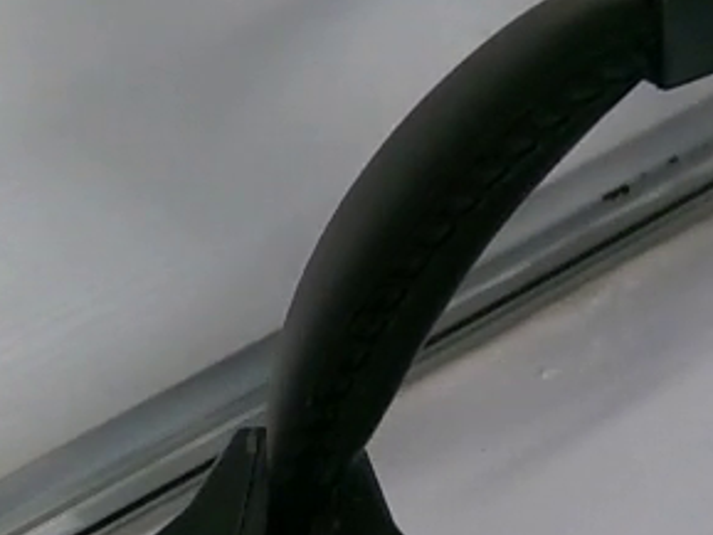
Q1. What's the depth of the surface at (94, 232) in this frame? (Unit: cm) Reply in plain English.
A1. 30.6 cm.

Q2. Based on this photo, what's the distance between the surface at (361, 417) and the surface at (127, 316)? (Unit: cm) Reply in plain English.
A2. Close to 22.2 cm.

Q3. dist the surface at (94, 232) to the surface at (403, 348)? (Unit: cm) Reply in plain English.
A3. About 21.8 cm, straight-line.

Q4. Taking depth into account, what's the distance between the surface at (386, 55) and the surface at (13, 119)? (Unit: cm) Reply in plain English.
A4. 11.9 cm

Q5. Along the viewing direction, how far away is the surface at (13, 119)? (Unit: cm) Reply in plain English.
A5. It's about 28.8 cm away.

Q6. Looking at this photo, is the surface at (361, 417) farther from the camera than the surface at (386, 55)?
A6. no

